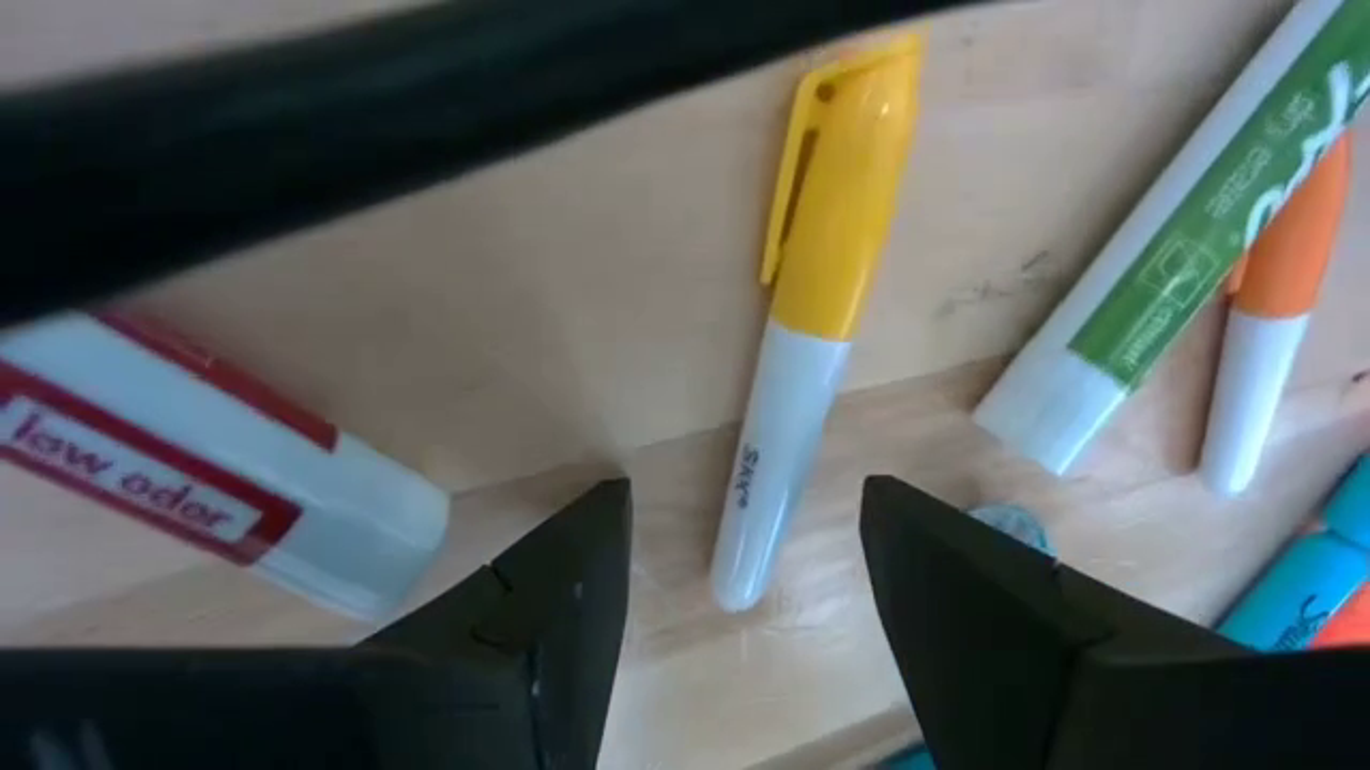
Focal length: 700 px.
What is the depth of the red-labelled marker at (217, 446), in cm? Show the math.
Real size ≈ 1.9 cm
Opposite edges: (176, 535), (249, 378)
Apparent size = √((249 − 176)² + (535 − 378)²) = 173 px
Distance = focal length × real size ÷ apparent size = 700 × 1.9 ÷ 173 = 7.7 cm
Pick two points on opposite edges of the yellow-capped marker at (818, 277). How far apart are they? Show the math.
Real size ≈ 8.7 cm
Opposite edges: (748, 608), (868, 49)
Apparent size = √((868 − 748)² + (608 − 49)²) = 572 px
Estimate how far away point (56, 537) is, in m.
0.08
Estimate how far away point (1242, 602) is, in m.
0.20
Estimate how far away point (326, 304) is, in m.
0.08
